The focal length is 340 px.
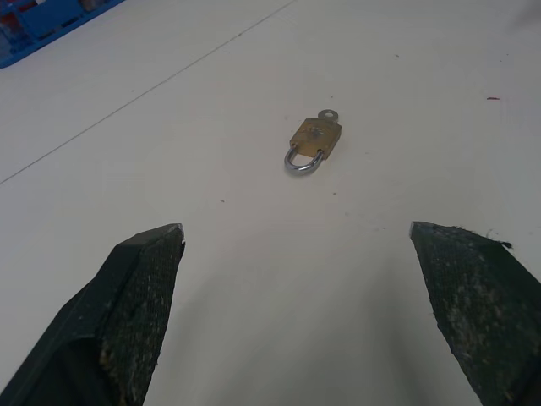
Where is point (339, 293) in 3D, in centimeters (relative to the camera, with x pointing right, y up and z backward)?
(2.7, -3.6, -13.2)

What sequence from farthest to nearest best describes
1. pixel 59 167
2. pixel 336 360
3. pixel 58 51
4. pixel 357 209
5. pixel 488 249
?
pixel 58 51
pixel 59 167
pixel 357 209
pixel 336 360
pixel 488 249

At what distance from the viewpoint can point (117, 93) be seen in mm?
291

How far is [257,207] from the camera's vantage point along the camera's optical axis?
6.87 inches

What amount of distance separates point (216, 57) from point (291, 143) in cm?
15.2

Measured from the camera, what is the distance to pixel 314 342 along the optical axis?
0.397 feet

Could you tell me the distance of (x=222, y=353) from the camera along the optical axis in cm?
12.1

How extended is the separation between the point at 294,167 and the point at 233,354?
0.327 ft

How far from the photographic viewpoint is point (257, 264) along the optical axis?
149 mm

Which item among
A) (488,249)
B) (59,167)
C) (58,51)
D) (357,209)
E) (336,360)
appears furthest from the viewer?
(58,51)

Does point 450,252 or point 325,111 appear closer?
point 450,252

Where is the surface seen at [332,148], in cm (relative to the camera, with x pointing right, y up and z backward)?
(3.5, 3.2, -18.9)

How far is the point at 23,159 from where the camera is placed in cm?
25.7

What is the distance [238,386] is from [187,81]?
9.44 inches

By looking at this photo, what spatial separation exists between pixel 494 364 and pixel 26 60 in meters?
0.540

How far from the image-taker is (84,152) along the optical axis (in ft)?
0.805

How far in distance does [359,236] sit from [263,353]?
0.065 m

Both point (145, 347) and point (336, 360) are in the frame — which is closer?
point (145, 347)

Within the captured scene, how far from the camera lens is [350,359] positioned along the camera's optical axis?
112 mm

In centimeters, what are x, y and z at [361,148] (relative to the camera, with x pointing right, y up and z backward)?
(5.1, 3.1, -18.8)

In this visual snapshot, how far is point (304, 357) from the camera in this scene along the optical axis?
0.387ft

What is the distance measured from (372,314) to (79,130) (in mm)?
259

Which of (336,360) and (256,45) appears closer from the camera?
(336,360)
